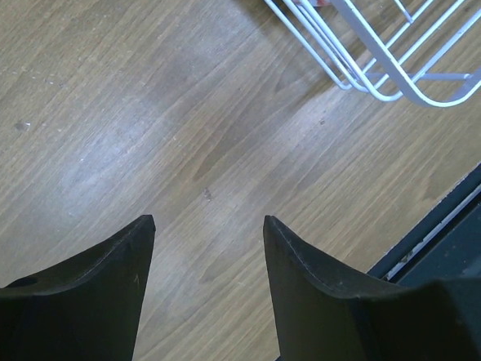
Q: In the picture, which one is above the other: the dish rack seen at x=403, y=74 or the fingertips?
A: the dish rack seen at x=403, y=74
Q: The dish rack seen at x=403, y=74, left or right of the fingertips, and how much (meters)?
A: 0.094 to the right
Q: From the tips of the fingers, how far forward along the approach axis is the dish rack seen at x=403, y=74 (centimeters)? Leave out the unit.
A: 5.6
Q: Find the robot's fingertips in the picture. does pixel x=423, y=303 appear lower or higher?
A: lower
